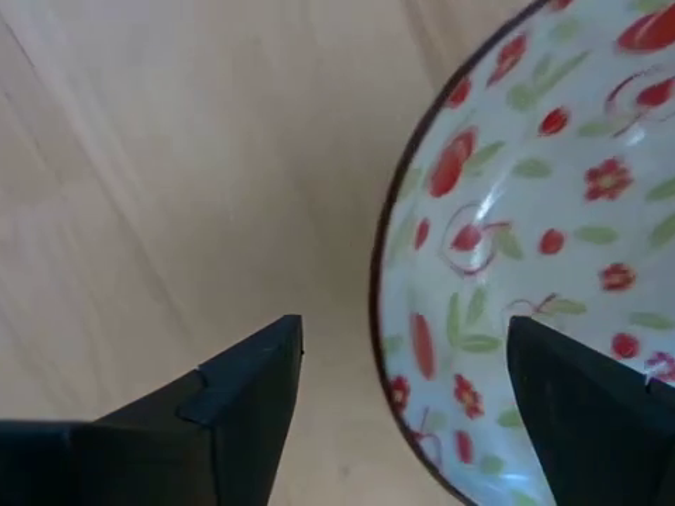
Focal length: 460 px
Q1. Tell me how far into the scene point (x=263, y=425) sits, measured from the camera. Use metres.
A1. It's roughly 0.083 m from the lens.

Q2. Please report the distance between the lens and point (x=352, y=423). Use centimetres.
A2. Its depth is about 14.9 cm.

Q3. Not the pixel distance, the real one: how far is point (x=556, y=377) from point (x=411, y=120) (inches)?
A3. 3.4 in

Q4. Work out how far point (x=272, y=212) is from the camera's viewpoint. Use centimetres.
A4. Estimated at 13.4 cm.

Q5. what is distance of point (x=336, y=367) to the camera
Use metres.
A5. Maybe 0.146 m.

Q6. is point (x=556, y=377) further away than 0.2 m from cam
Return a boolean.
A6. False

